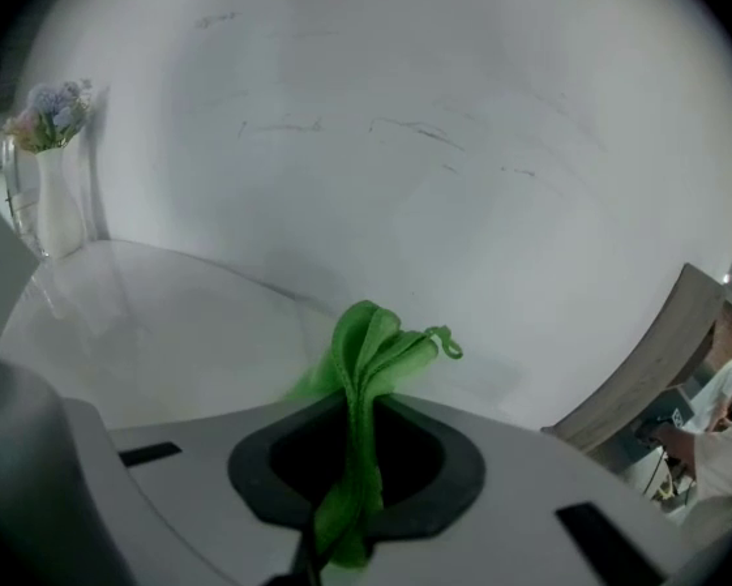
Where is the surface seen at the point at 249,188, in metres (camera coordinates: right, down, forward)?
(-0.124, -0.112, 0.179)

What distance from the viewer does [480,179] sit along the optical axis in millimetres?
157

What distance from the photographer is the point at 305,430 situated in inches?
2.60

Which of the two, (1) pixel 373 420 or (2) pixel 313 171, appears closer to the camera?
(1) pixel 373 420

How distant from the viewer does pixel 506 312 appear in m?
0.23

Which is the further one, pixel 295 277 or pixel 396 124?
pixel 295 277

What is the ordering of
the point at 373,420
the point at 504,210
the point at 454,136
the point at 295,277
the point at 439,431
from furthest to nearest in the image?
the point at 295,277 > the point at 504,210 > the point at 454,136 > the point at 373,420 > the point at 439,431

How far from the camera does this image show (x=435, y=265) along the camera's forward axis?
0.21m

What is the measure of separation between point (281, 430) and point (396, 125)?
0.22 metres

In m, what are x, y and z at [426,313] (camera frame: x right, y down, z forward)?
(0.075, 0.026, 0.238)

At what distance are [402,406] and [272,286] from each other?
21.2cm

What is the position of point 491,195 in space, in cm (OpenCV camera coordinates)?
(12.2, -9.6, 16.3)

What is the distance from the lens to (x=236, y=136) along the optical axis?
15.1cm

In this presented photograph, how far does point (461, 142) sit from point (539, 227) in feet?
0.41

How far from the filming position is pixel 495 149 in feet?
0.46

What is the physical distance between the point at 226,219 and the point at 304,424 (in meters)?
0.24

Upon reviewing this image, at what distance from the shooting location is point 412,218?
0.18m

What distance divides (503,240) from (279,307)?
240 mm

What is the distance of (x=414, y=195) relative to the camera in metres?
0.17

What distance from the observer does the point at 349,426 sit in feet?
0.30

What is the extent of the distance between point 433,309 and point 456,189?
137 mm

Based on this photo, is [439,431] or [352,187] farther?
[352,187]

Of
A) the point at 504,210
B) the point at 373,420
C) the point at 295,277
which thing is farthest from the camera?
the point at 295,277
